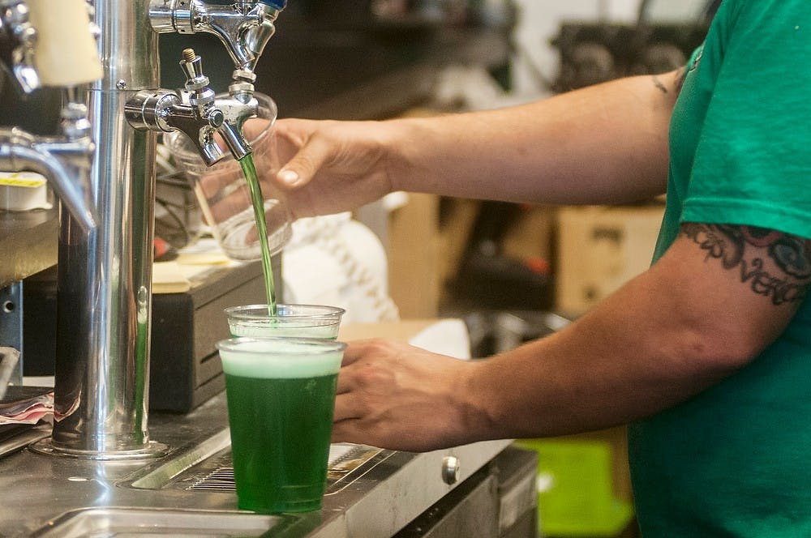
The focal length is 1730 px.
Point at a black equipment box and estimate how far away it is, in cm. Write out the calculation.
Pixel: (171, 331)
Edge pixels: (23, 339), (278, 295)
Apparent size = √((278 - 23)² + (339 - 295)²) = 259 px
Actual size ≈ 26.4 cm
Depth = focal length × actual size / apparent size = 1730 × 26.4 / 259 = 176.3 cm
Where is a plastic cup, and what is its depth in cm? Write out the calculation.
Pixel: (280, 419)
Edge pixels: (278, 513), (280, 338)
Apparent size = √((280 - 278)² + (513 - 338)²) = 175 px
Actual size ≈ 14.4 cm
Depth = focal length × actual size / apparent size = 1730 × 14.4 / 175 = 142.4 cm
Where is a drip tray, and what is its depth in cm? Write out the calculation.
Pixel: (219, 467)
Edge pixels: (119, 484), (392, 453)
Apparent size = √((392 - 119)² + (484 - 453)²) = 275 px
Actual size ≈ 25.1 cm
Depth = focal length × actual size / apparent size = 1730 × 25.1 / 275 = 157.9 cm
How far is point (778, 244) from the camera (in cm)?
142.7
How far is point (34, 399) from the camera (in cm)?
165.5
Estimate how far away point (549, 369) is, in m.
1.52
